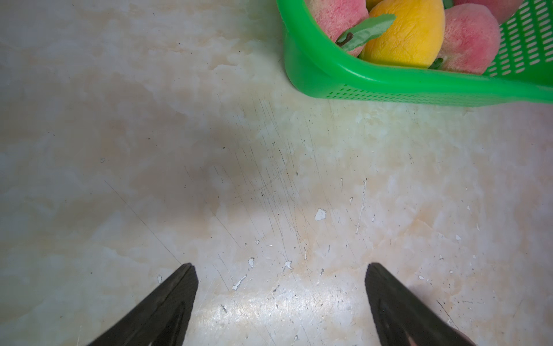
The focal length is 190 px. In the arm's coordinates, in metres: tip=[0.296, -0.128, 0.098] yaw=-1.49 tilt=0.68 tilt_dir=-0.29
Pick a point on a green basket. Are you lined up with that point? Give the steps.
Green basket: pixel (315, 81)
Where the gripper would land, going straight down: (252, 240)
Error right in the picture ≈ 0.043 m
Error up in the picture ≈ 0.125 m
Picture right, in the arm's axes = (cos(yaw), sin(yaw)) = (cos(-1.49), sin(-1.49)) = (0.081, -0.997)
Picture up, in the arm's axes = (-sin(yaw), cos(yaw)) = (0.997, 0.081)
Move = error right × picture right + error up × picture up = 0.043 × (0.081, -0.997) + 0.125 × (0.997, 0.081) = (0.128, -0.033) m
Goal = tip + move = (0.296, -0.128) + (0.128, -0.033) = (0.424, -0.161) m
Distance to move = √(0.128² + (-0.033)²) = 0.132 m
Lined up (within 0.02 m)? 0.132 ≥ 0.02, so no
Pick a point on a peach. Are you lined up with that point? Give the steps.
Peach: pixel (469, 49)
Where the gripper would land, going straight down: (252, 240)
Error right in the picture ≈ 0.202 m
Error up in the picture ≈ 0.170 m
Picture right, in the arm's axes = (cos(yaw), sin(yaw)) = (cos(-1.49), sin(-1.49)) = (0.081, -0.997)
Picture up, in the arm's axes = (-sin(yaw), cos(yaw)) = (0.997, 0.081)
Move = error right × picture right + error up × picture up = 0.202 × (0.081, -0.997) + 0.170 × (0.997, 0.081) = (0.186, -0.188) m
Goal = tip + move = (0.296, -0.128) + (0.186, -0.188) = (0.482, -0.316) m
Distance to move = √(0.186² + (-0.188)²) = 0.264 m
Lined up (within 0.02 m)? 0.264 ≥ 0.02, so no
